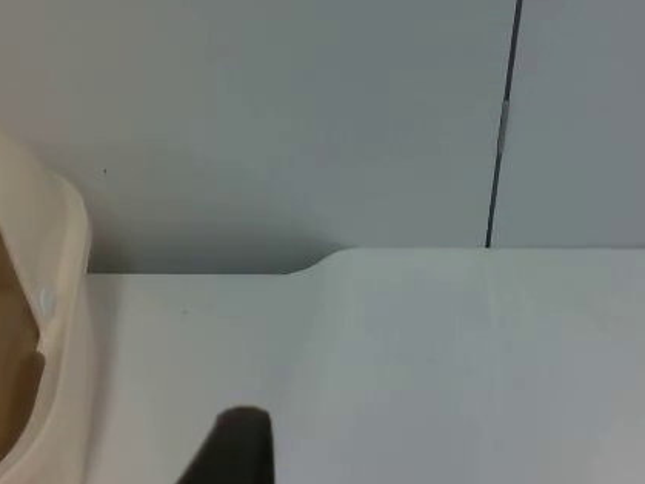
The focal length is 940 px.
Prompt: How much distance separates the camera from the grey wall at pixel (287, 25) in inches?
Response: 23.3 inches.

Prompt: Along the viewing direction, how far away is the point at (111, 453) in inches?
Response: 24.3 inches.

Prompt: Give me the depth of the point at (34, 162). I need it in inches.
Response: 21.7 inches.

Prompt: Guess how far the point at (123, 211) is from the lens. I need it in inches.
Response: 28.6 inches.

Prompt: Can you tell how far the point at (256, 128) is from the camera in inches?
Response: 25.9 inches.

Prompt: Estimate the camera's range to the point at (631, 151). I need it in inches.
Response: 26.1 inches.

